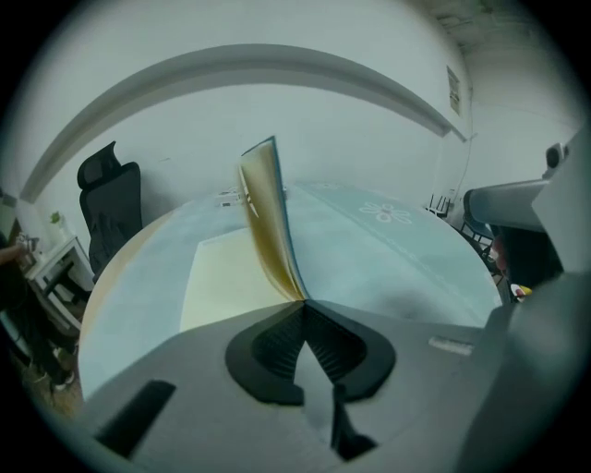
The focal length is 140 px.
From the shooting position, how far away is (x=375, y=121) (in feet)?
2.611

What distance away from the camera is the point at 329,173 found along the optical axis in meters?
0.900

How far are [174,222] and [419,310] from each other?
0.616m

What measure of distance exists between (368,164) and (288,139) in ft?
2.143

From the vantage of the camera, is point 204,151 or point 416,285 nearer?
point 416,285

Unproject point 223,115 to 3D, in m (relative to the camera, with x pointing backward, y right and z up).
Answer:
(-0.556, -0.403, 0.641)

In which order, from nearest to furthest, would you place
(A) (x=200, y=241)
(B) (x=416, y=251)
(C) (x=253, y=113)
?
1. (B) (x=416, y=251)
2. (A) (x=200, y=241)
3. (C) (x=253, y=113)

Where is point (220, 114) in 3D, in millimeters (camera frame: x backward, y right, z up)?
(-546, -417, 650)

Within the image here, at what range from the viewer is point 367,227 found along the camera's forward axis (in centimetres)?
29.1

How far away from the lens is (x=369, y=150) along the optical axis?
2.949 ft

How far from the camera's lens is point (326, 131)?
75.9 centimetres

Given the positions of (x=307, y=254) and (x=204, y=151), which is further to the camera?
(x=204, y=151)

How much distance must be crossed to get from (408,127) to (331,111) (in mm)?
841

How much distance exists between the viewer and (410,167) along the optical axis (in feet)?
3.593

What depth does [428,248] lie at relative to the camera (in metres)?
0.218

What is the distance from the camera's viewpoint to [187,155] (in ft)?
1.947

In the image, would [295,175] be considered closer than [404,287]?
No

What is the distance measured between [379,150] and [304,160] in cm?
65.1

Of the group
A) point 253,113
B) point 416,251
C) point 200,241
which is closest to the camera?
point 416,251

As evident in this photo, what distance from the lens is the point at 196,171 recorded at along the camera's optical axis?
65.1 centimetres

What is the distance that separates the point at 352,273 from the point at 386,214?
265mm

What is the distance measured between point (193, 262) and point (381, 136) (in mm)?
1358

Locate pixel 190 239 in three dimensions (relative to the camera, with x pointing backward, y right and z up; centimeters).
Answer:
(-27.3, -24.6, -1.0)
